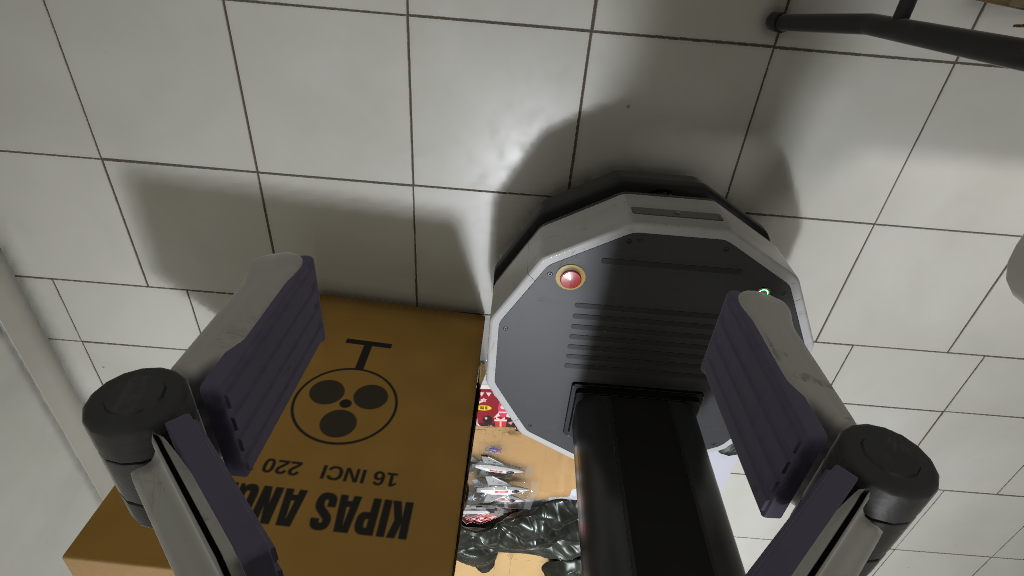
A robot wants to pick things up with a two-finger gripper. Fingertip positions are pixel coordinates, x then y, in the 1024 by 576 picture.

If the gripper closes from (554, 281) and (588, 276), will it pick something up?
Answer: Yes

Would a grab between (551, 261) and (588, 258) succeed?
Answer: No

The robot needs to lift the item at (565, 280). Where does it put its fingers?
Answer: [[553, 279], [589, 276]]

